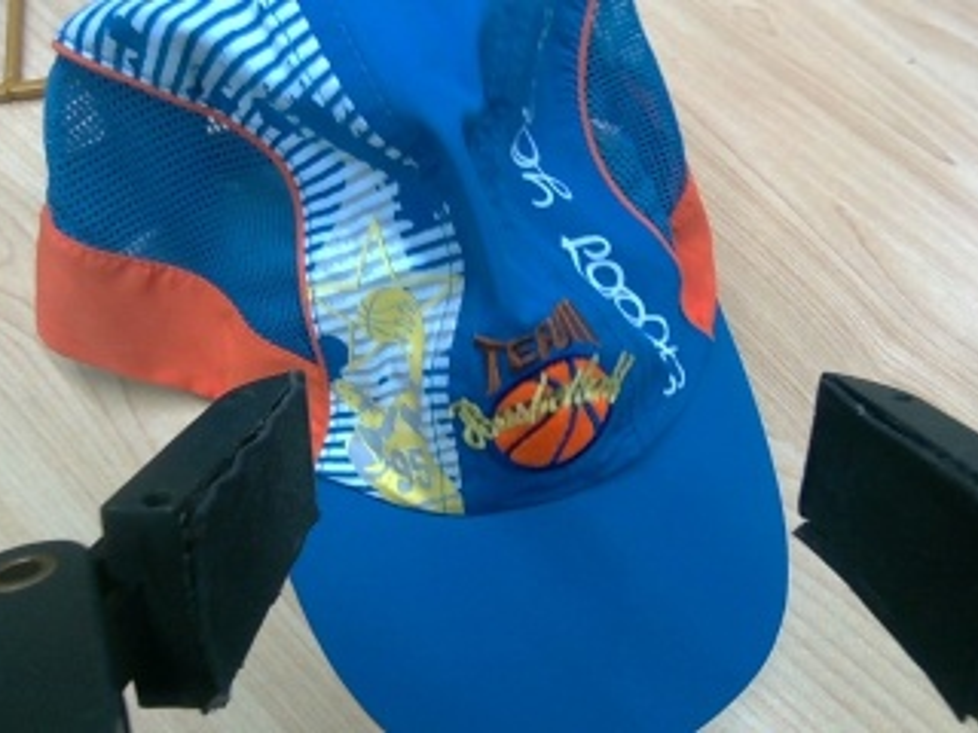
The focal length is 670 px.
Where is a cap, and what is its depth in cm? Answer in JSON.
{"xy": [374, 196], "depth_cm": 14.8}
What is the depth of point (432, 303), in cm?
14.9
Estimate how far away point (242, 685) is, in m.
0.181
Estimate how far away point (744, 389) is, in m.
0.220
